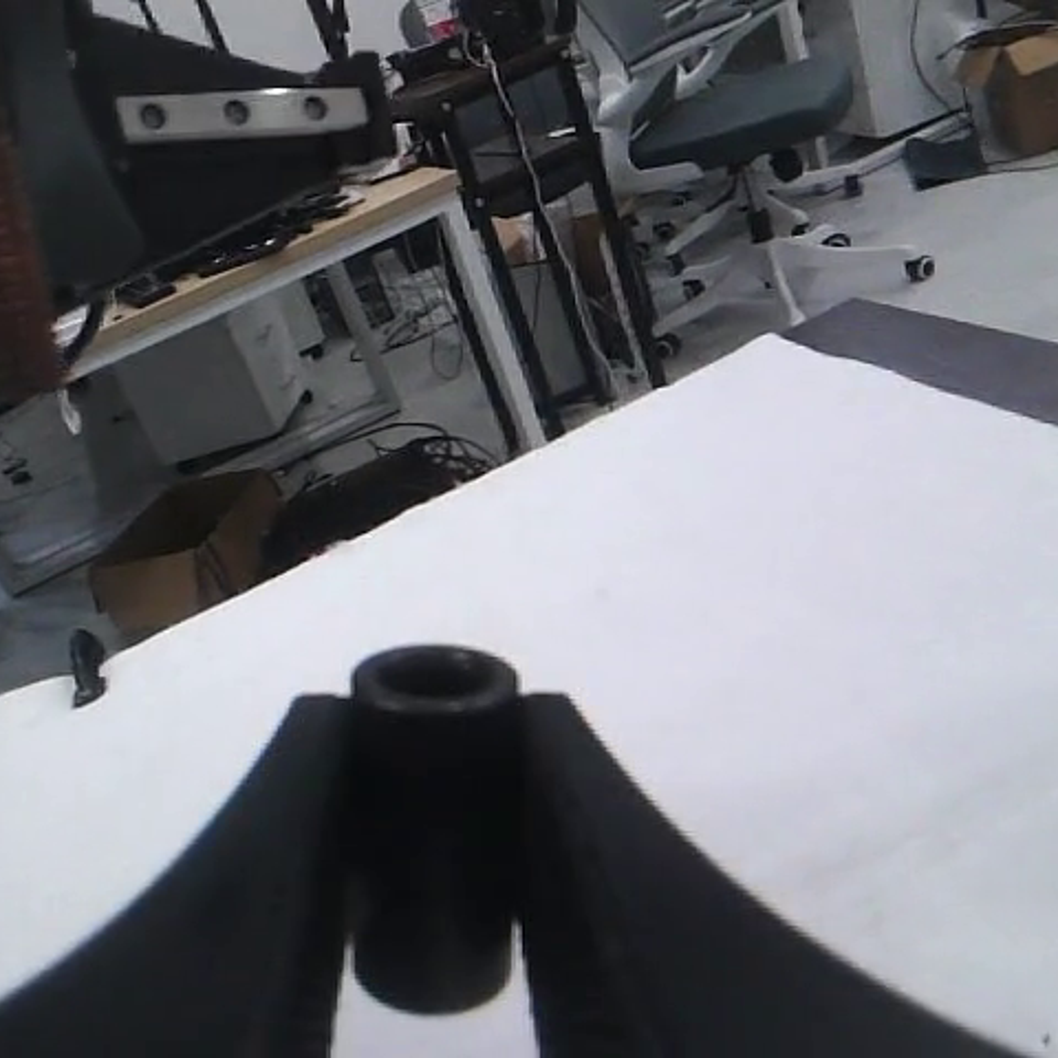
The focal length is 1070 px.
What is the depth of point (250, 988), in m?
0.07
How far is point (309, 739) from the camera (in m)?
0.10
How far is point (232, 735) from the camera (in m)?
0.56
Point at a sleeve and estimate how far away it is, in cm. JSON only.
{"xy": [433, 836], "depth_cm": 10.5}
